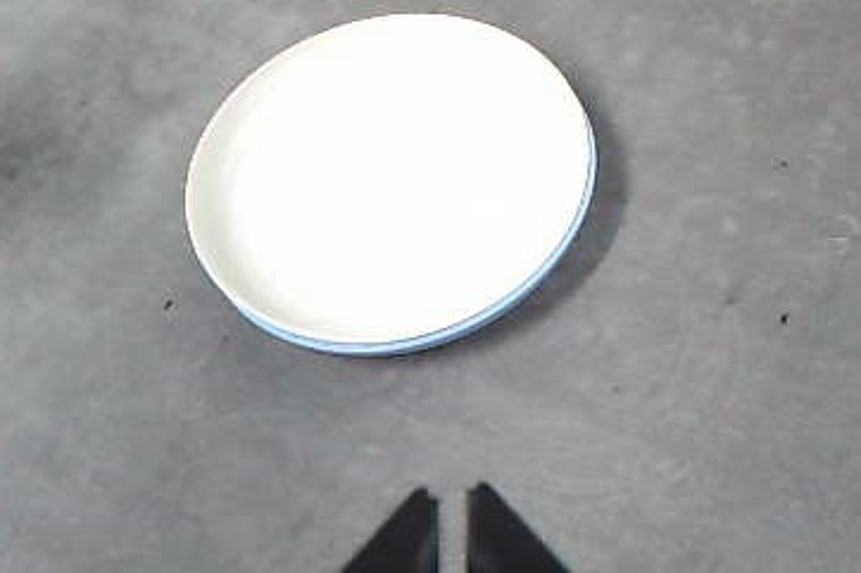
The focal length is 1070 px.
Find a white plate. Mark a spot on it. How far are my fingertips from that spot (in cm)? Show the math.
Where the fingertips would meet: pixel (455, 522), depth ≈ 12.3 cm
White plate: pixel (388, 184), depth ≈ 54.3 cm
Ahead = object depth - fingertip depth = 54.3 - 12.3 = 42.0 cm
Right of the fingertips ≈ -3.1 cm
Down from the fingertips ≈ -7.1 cm
Distance = sqrt(ahead^2 + right^2 + down^2) = sqrt(42.0^2 + (-3.1)^2 + (-7.1)^2) = 42.7 cm
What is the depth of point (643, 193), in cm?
51.9
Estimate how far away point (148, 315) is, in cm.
54.7
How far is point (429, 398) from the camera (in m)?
0.48
